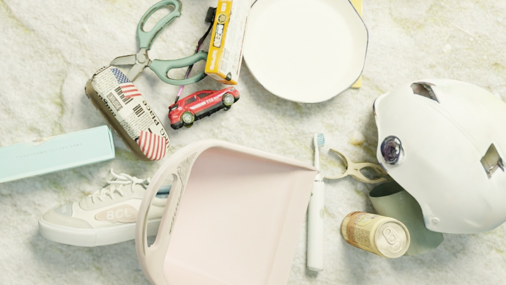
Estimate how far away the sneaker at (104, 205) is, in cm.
70.6
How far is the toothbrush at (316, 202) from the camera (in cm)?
78.5
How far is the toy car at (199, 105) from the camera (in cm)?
76.3
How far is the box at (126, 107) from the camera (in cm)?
72.0
